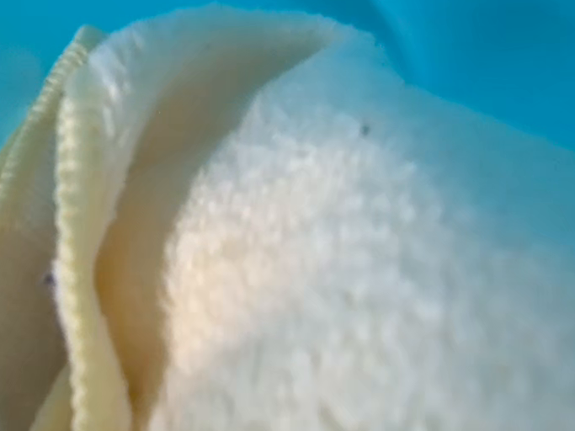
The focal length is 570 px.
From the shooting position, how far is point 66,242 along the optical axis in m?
0.069

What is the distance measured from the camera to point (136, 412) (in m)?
0.074

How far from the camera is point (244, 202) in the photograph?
0.244 feet

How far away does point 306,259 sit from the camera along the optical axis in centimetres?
7.0

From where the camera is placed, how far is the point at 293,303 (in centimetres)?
6.9

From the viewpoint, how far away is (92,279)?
7.2cm

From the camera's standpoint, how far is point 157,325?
0.074m

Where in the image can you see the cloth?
[363, 339]

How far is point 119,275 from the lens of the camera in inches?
2.98
